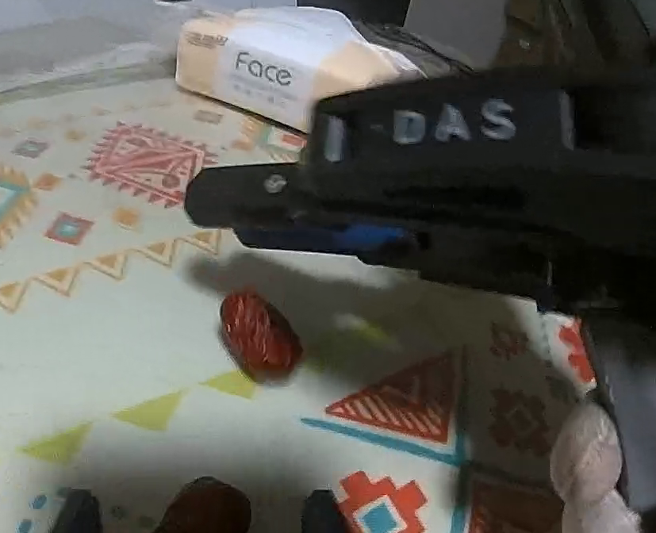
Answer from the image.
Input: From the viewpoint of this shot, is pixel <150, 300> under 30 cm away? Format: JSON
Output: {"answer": true}
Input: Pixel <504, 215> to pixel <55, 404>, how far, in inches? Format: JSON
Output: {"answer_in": 5.1}
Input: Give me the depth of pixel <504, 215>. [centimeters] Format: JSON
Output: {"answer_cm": 7.5}
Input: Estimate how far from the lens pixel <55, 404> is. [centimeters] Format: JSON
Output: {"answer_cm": 12.5}
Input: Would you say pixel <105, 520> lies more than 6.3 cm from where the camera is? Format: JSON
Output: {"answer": true}
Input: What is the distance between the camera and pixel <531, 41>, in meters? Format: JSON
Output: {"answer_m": 2.239}
